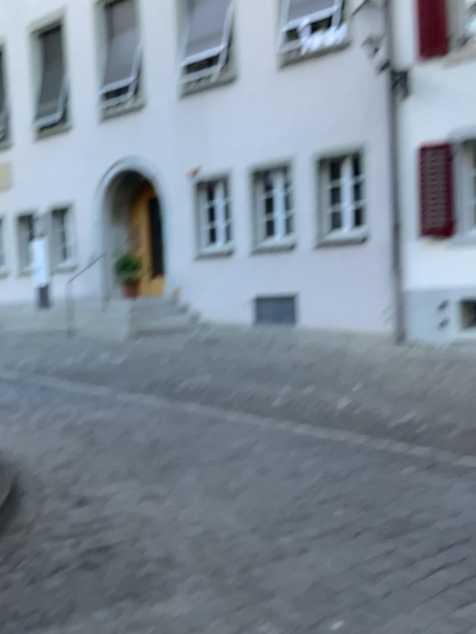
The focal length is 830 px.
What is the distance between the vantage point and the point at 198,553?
11.8 feet

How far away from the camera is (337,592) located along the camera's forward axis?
3250 millimetres

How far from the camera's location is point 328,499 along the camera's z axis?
14.9 feet

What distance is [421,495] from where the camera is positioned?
15.6 feet

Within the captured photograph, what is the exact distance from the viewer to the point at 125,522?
3.97 meters

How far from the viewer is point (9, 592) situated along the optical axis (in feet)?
10.0

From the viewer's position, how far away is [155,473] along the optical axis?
16.1 ft

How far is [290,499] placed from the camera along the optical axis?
14.8ft

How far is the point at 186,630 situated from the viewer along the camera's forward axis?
2.84m
